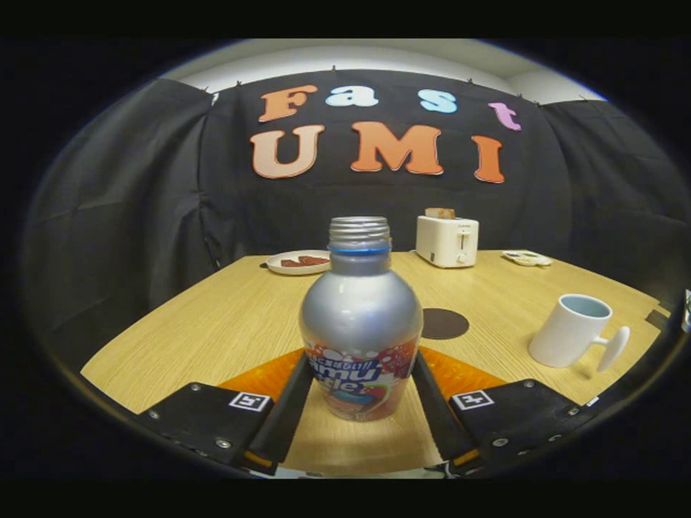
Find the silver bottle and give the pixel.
x=360, y=316
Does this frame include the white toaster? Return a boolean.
True
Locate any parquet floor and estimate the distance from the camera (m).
Parquet floor not visible
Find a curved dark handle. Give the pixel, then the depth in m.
Not visible
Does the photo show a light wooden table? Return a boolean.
True
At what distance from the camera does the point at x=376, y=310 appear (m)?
0.098
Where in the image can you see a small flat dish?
x=527, y=257
